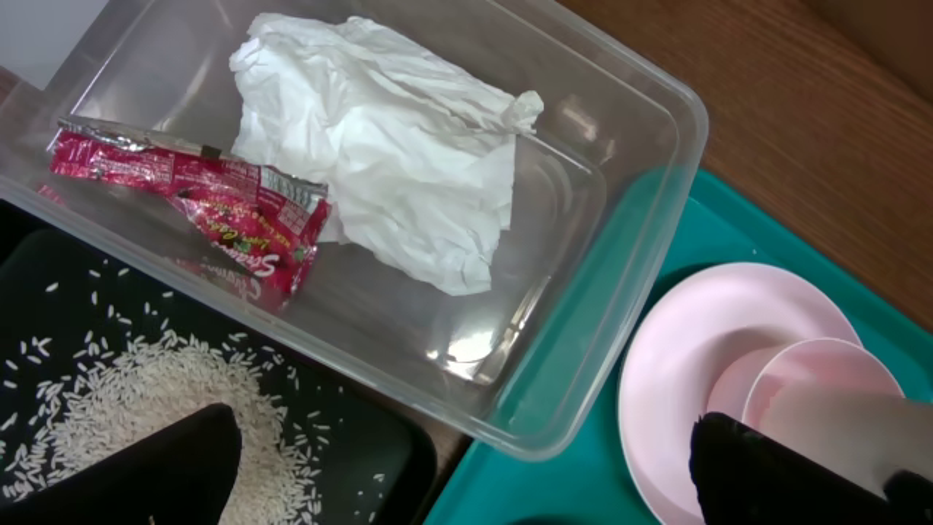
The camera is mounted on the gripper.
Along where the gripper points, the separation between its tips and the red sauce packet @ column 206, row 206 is 6.8 in.
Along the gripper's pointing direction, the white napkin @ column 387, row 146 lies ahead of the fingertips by 8.0 in.
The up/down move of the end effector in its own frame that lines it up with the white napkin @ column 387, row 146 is 0.5 in up.
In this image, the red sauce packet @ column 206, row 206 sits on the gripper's left.
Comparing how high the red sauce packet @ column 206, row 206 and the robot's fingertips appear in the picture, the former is higher.
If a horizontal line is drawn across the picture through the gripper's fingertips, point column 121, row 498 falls below it.
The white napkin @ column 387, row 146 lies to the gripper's left.
